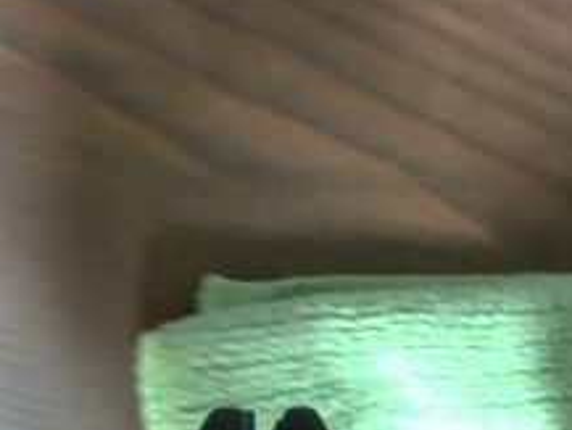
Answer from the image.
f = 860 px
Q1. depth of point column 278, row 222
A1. Looks like 8.8 in.

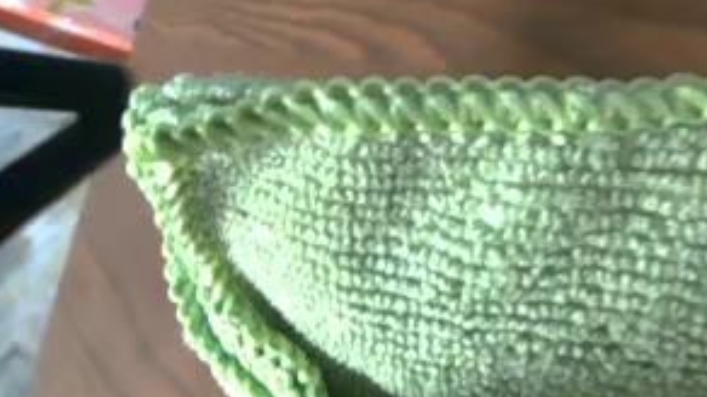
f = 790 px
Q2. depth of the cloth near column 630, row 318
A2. Looks like 3.4 in.

